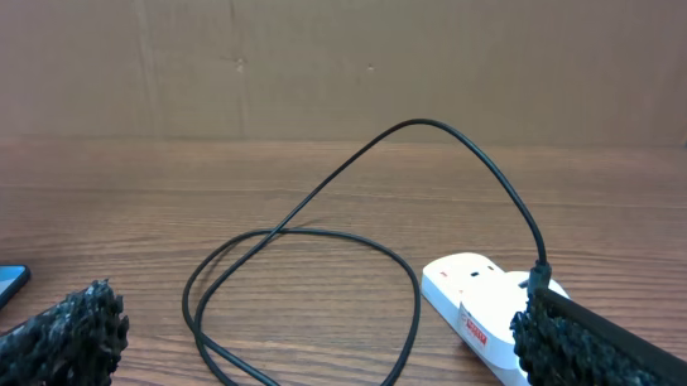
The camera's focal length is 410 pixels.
Tallying items from right to left across the image, does the white power strip at (475, 293) get tallied before the phone at (0, 279)? -> yes
Tapping the white power strip at (475, 293) on its right side as the camera sees it: will that move the white power strip at (475, 293) away from the phone at (0, 279)? -> no
